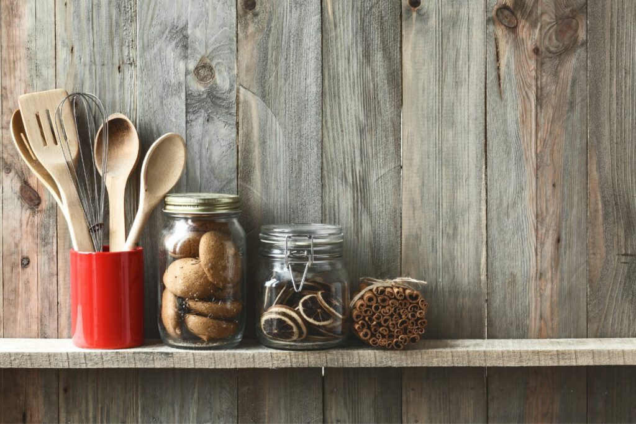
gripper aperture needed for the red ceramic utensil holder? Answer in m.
0.077 m
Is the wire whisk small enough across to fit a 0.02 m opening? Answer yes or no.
no
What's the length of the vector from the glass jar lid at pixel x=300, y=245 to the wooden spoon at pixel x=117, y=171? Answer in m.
0.229 m
